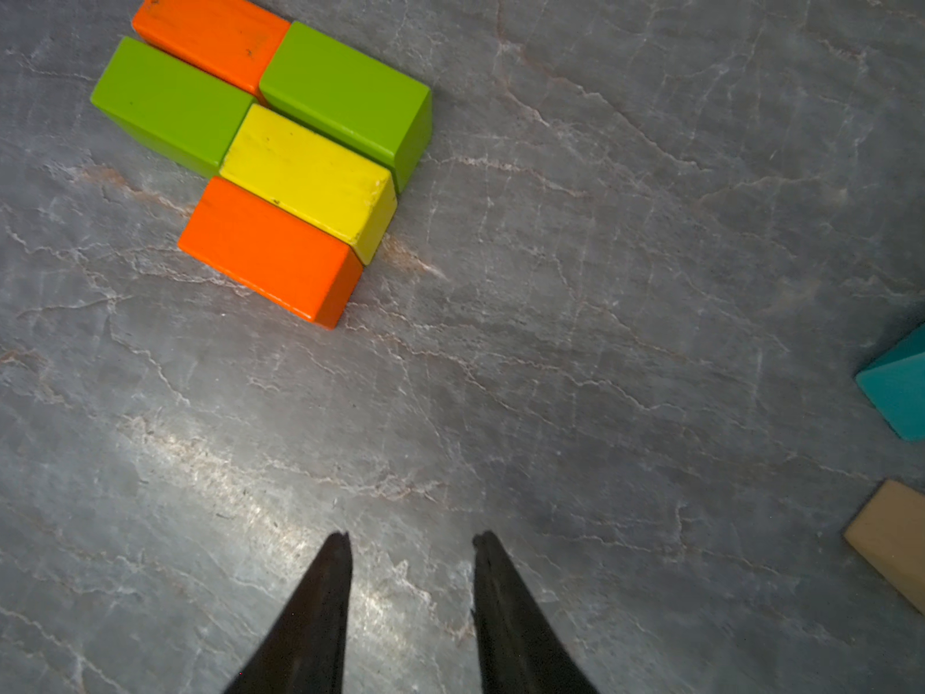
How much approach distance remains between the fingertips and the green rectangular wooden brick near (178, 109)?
Approximately 108 millimetres

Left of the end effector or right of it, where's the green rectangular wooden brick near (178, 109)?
Left

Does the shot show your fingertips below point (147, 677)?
No

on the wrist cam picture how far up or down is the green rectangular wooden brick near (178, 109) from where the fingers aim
Up 94 millimetres

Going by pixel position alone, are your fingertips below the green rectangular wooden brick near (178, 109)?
Yes

